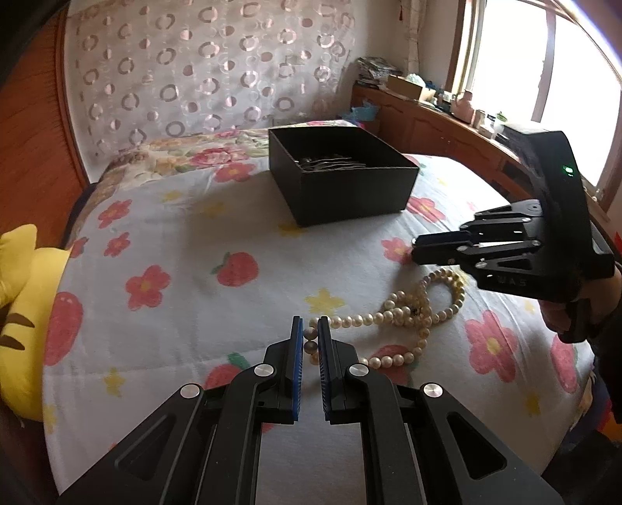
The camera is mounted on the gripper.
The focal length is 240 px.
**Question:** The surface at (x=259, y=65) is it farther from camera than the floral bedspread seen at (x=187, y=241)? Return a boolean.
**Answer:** true

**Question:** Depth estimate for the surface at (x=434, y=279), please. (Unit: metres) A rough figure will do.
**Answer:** about 0.19 m

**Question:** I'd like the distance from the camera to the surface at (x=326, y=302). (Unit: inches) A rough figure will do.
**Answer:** about 7 in

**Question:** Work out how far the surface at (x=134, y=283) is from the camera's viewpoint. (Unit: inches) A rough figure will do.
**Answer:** about 6 in

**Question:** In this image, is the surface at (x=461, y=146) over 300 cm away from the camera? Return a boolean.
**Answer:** false

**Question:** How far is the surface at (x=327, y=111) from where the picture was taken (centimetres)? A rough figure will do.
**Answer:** about 185 cm

